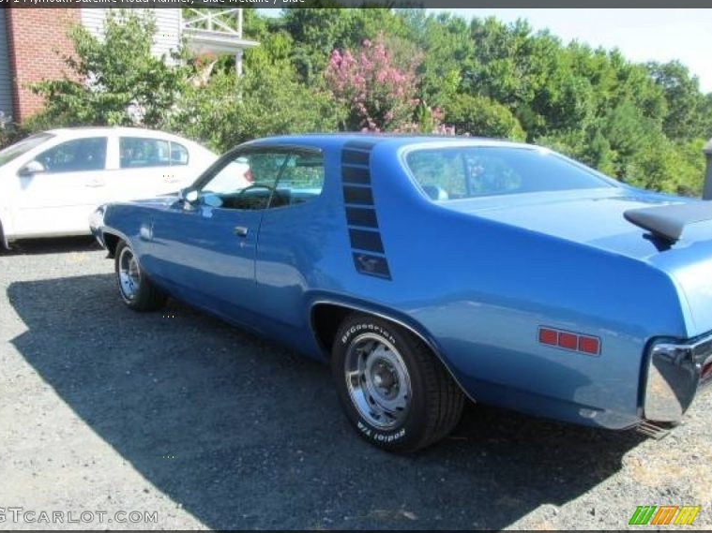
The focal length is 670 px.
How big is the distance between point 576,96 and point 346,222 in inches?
1788

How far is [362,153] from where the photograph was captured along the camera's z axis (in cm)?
351

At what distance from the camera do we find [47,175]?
790 cm

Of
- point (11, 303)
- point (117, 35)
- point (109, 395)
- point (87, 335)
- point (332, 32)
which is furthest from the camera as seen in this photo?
point (332, 32)

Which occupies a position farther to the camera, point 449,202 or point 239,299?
point 239,299

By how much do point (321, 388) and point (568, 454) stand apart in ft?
5.03

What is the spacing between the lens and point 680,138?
260 ft

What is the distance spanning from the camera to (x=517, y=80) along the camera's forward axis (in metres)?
46.3

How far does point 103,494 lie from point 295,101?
12.4 metres

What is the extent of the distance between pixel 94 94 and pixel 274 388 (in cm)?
950

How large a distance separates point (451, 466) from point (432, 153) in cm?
165

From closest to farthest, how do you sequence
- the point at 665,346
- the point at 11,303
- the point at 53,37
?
the point at 665,346, the point at 11,303, the point at 53,37

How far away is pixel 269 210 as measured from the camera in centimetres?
393

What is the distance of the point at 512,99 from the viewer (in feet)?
151

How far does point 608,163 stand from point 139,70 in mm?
36312

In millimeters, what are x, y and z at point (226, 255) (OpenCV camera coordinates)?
(-822, -71, 4221)

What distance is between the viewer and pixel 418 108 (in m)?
28.1

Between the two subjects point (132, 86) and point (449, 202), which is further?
point (132, 86)

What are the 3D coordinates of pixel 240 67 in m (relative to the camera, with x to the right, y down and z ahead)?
(-3.20, -5.51, 18.43)

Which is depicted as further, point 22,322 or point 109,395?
point 22,322

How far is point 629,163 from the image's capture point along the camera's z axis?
46.1 metres

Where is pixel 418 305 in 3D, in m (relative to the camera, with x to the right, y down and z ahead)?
(0.28, 0.18, 2.98)

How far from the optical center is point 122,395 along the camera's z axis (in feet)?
13.2
